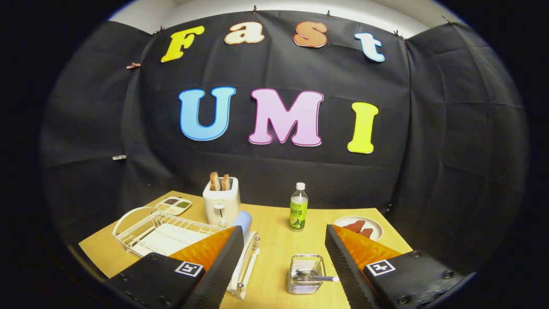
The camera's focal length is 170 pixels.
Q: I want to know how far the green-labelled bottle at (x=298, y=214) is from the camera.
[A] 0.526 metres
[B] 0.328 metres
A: A
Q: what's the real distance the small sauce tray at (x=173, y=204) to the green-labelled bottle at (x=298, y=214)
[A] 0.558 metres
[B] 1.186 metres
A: A
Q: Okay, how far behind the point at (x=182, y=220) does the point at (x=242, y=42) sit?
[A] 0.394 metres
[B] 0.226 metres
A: B
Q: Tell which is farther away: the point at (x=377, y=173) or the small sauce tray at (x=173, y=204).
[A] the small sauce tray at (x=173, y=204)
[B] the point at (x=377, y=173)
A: B
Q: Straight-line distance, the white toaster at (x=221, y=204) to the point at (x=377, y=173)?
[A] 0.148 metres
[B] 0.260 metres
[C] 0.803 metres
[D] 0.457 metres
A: C
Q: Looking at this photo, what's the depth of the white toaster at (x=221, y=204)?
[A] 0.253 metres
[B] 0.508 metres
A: B
